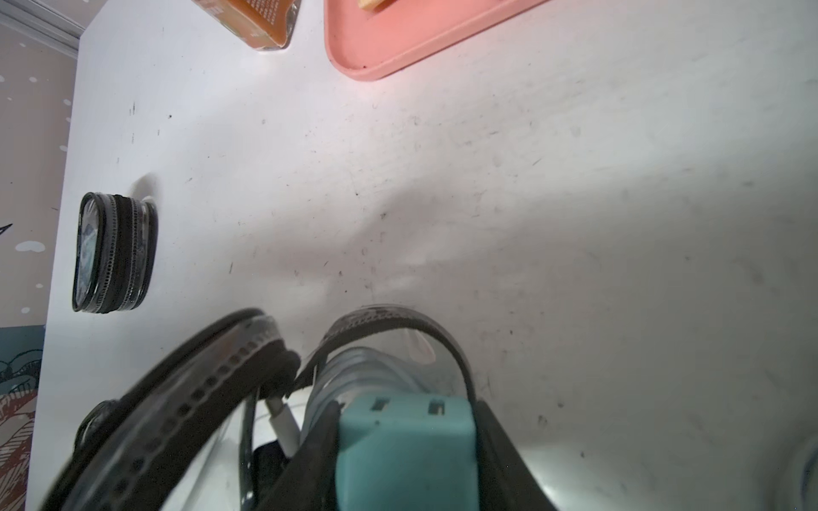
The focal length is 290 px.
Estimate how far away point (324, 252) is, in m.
0.173
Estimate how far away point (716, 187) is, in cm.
9.6
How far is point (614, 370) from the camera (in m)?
0.104
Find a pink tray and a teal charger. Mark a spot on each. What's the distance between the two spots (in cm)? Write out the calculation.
Pink tray: pixel (379, 41), depth ≈ 16.6 cm
Teal charger: pixel (407, 437), depth ≈ 7.9 cm
Gap in the image plane ≈ 16.3 cm
Depth gap = 16.6 - 7.9 = 8.7 cm
Straight-line distance = sqrt(gap in the image plane^2 + depth gap^2) = sqrt(16.3^2 + 8.7^2) = 18.5 cm
